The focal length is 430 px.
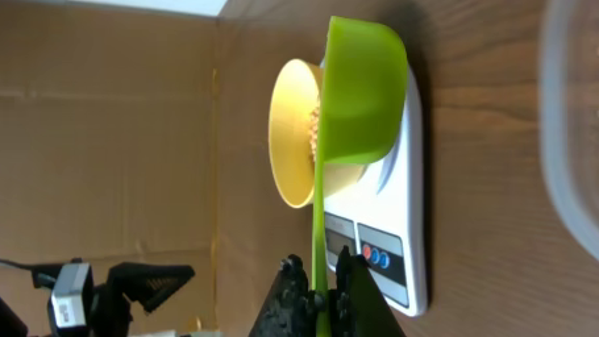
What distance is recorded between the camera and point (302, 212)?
559 mm

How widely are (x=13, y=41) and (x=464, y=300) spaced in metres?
1.091

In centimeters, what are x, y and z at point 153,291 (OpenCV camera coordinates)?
(-16.2, 13.6, 48.5)

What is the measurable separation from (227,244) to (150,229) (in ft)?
0.719

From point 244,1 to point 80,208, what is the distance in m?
0.616

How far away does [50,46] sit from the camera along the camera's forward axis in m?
0.995

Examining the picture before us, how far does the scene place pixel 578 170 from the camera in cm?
14.0

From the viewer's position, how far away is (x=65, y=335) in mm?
395

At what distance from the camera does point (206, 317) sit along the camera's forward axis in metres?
1.132

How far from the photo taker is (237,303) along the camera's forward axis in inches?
35.63

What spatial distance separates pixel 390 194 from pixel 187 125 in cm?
86.4

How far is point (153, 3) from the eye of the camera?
1.024 meters

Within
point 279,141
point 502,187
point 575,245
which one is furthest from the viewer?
point 279,141

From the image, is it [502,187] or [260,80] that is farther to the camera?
[260,80]

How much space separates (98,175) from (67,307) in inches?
28.30

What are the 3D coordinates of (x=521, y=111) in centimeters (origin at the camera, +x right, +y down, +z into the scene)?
(12.7, -3.3, 23.8)

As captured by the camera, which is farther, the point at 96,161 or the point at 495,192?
the point at 96,161

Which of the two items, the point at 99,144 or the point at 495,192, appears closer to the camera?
the point at 495,192

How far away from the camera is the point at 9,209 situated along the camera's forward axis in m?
0.972

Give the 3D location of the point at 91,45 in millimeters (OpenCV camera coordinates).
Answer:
(-501, -298, 1024)

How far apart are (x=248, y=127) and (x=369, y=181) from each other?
508mm

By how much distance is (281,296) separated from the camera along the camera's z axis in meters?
0.080

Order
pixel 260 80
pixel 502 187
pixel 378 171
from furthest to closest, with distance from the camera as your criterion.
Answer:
pixel 260 80 → pixel 378 171 → pixel 502 187
